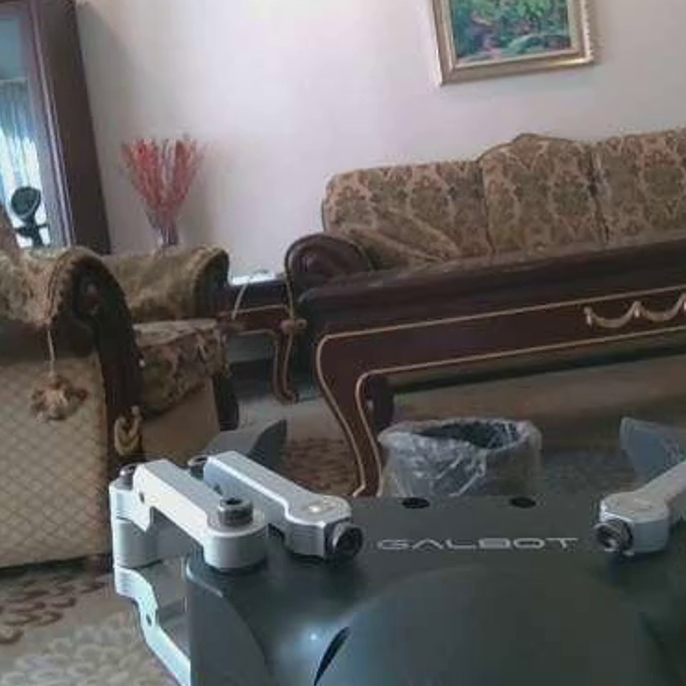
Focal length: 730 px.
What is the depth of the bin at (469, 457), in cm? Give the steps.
Physical size ≈ 24.3 cm
Edge pixels: (386, 461), (541, 454)
Apparent size = √((541 - 386)² + (461 - 454)²) = 155 px
Depth = focal length · physical size / apparent size = 730 · 24.3 / 155 = 114.4 cm
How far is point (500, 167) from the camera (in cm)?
341.0
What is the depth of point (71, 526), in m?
1.41
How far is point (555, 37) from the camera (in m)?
3.64
